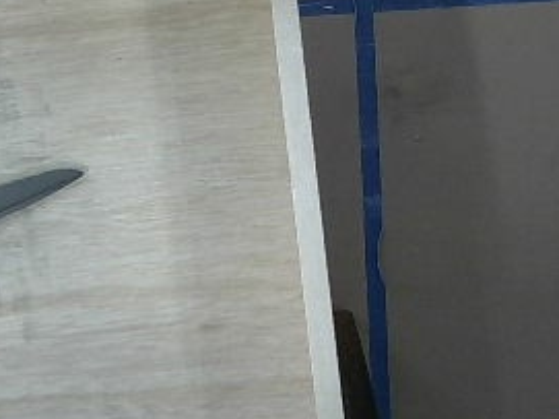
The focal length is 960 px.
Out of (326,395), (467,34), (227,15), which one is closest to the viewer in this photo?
(326,395)

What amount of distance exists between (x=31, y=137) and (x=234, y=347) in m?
0.115

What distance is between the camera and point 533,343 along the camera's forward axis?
1.683 feet

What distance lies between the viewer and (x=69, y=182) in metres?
0.382

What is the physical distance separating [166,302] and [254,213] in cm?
4.9

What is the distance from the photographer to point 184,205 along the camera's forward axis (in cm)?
38.2

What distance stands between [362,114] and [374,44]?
0.119ft

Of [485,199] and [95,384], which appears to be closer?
[95,384]

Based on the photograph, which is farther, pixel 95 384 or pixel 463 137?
pixel 463 137

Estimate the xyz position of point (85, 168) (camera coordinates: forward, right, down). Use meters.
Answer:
(0.382, -0.076, -0.017)

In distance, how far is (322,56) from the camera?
48.3 cm

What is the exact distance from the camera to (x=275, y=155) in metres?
0.379

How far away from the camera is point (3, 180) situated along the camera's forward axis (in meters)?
0.383

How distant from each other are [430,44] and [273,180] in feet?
0.483

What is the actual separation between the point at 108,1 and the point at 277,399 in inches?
6.75

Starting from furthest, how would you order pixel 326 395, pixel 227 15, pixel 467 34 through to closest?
pixel 467 34
pixel 227 15
pixel 326 395

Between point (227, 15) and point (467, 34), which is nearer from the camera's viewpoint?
point (227, 15)

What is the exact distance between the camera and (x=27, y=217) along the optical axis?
38.3cm

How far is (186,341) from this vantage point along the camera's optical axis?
0.386 m

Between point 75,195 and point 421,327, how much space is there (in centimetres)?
21.3

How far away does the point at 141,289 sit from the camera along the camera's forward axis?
0.385 m

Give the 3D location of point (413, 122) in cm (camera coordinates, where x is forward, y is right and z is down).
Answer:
(48.9, 6.9, -4.5)

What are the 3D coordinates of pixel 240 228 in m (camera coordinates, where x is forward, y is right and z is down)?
(0.382, -0.015, 0.007)
